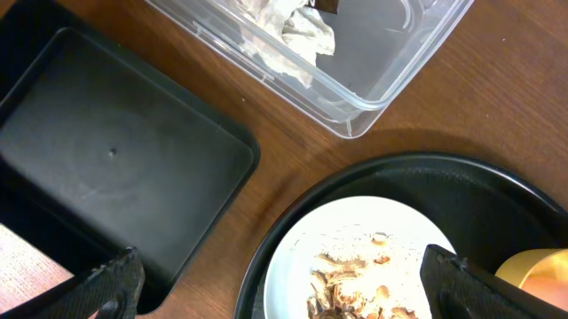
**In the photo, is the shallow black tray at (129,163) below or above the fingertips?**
Above

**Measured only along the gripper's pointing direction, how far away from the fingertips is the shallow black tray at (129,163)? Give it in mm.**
191 mm

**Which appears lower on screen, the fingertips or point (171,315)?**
Point (171,315)

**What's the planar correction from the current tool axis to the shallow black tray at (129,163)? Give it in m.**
Left 0.159 m / down 0.060 m

